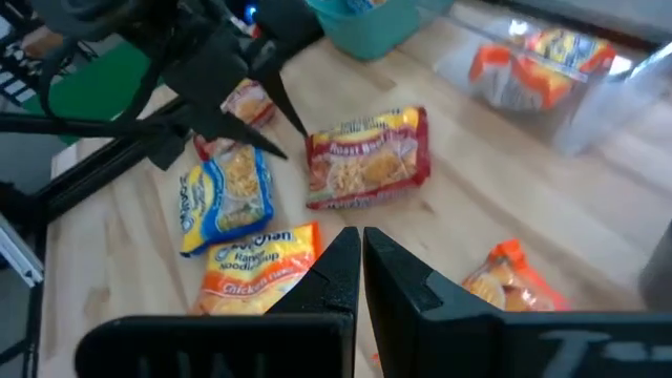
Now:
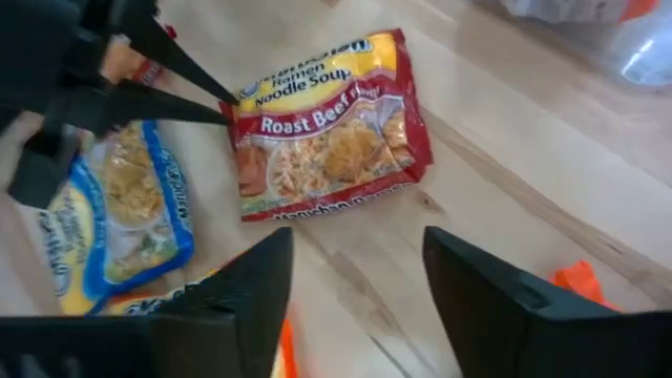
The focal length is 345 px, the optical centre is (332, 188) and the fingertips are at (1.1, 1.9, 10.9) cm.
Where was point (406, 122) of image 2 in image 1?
[417, 154]
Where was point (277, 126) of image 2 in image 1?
[340, 150]
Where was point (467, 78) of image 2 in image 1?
[462, 137]
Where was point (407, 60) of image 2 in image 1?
[425, 123]
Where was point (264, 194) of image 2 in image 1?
[324, 189]
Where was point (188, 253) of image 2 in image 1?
[269, 219]
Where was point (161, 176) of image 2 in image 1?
[259, 175]
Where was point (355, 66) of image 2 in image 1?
[392, 122]
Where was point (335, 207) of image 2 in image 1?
[366, 200]
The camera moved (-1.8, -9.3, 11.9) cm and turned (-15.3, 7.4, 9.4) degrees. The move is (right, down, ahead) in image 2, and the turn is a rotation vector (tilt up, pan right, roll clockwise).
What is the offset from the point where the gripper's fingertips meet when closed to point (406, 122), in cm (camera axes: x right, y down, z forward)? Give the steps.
In image 1: (417, 154)
Lens distortion: small
With the camera's turn undone = (417, 154) rotated by (15.3, -7.4, -9.4) degrees = (360, 48)
Disparity in y = 48 - 122 = -74 px
Pixels from centre = 48 - 188 = -140 px
Depth = (focal length · move down - pixels from centre · move ahead) / disparity = (345 · (-9.3) - (-140) · 11.9) / (-74) = (-3208.5 - (-1666)) / (-74) = -1542.5 / (-74) = 20.8 cm
Right of the camera = (x - centre x) · depth / focal length = (406 - 332) · 20.8 / 345 = 4.5 cm
Down from the camera = (y - centre y) · depth / focal length = (122 - 188) · 20.8 / 345 = -4.0 cm
From the fingertips = (right, down, depth) - fingertips = (4.5, -4.0, 20.8) - (1.1, 1.9, 10.9) = (3.4, -5.9, 9.9) cm
Would the fingertips close on that exact spot? no
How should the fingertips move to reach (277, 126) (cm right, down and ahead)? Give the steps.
In image 1: (340, 150)
Lens distortion: small
With the camera's turn undone = (340, 150) rotated by (15.3, -7.4, -9.4) degrees = (279, 54)
Disparity in y = 54 - 126 = -72 px
Pixels from centre = 54 - 188 = -134 px
Depth = (focal length · move down - pixels from centre · move ahead) / disparity = (345 · (-9.3) - (-134) · 11.9) / (-72) = (-3208.5 - (-1594.6)) / (-72) = -1613.9 / (-72) = 22.4 cm
Right of the camera = (x - centre x) · depth / focal length = (277 - 332) · 22.4 / 345 = -3.6 cm
Down from the camera = (y - centre y) · depth / focal length = (126 - 188) · 22.4 / 345 = -4.0 cm
From the fingertips = (right, down, depth) - fingertips = (-3.6, -4.0, 22.4) - (1.1, 1.9, 10.9) = (-4.7, -5.9, 11.5) cm
Would the fingertips close on that exact spot? no
